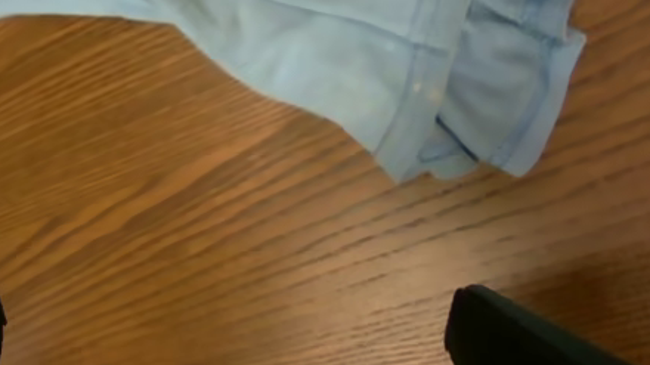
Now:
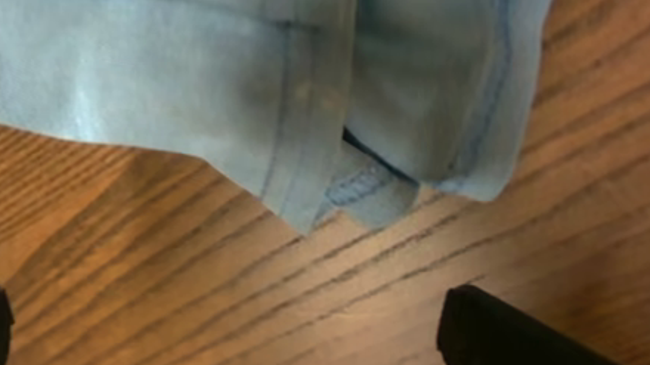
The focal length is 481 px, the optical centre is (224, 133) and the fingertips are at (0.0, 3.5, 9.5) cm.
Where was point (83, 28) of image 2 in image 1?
[297, 31]
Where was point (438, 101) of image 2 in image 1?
[497, 108]
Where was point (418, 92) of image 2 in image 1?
[485, 100]
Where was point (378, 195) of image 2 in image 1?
[451, 159]
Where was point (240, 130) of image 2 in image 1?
[372, 107]
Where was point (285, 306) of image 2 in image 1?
[370, 239]
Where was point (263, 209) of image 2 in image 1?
[373, 164]
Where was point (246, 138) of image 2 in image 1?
[375, 112]
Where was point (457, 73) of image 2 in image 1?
[511, 93]
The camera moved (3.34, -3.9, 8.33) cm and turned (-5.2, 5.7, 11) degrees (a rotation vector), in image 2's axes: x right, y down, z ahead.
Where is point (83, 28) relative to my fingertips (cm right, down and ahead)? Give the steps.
In image 1: (297, 31)
Lens distortion: small
With the camera's turn undone = (297, 31) rotated by (5.2, -5.7, -11) degrees = (225, -22)
Shift in x = 225 - 83 = 142 px
Pixels from centre = 225 - 224 = 1 px
Depth = (focal length * move right - pixels from centre * move ahead) / shift = (481 * 3.34 - 1 * 8.33) / 142 = (1606.54 - 8.33) / 142 = 1598.21 / 142 = 11.3 cm
Right of the camera = (x - centre x) * depth / focal length = (83 - 224) * 11.3 / 481 = -3.3 cm
Down from the camera = (y - centre y) * depth / focal length = (28 - 133) * 11.3 / 481 = -2.5 cm
From the fingertips = (right, down, depth) - fingertips = (-3.3, -2.5, 11.3) - (0.0, 3.5, 9.5) = (-3.3, -6.0, 1.8) cm
Would the fingertips close on that exact spot? no
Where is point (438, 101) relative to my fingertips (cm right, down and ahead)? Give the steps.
In image 1: (497, 108)
Lens distortion: small
With the camera's turn undone = (497, 108) rotated by (5.2, -5.7, -11) degrees = (427, 21)
Shift in y = 21 - 101 = -80 px
Pixels from centre = 21 - 133 = -112 px
Depth = (focal length * move down - pixels from centre * move ahead) / shift = (481 * (-3.9) - (-112) * 8.33) / (-80) = (-1875.9 - (-932.96)) / (-80) = -942.94 / (-80) = 11.8 cm
Right of the camera = (x - centre x) * depth / focal length = (438 - 224) * 11.8 / 481 = 5.2 cm
Down from the camera = (y - centre y) * depth / focal length = (101 - 133) * 11.8 / 481 = -0.8 cm
From the fingertips = (right, down, depth) - fingertips = (5.2, -0.8, 11.8) - (0.0, 3.5, 9.5) = (5.2, -4.3, 2.3) cm
Would the fingertips close on that exact spot? no
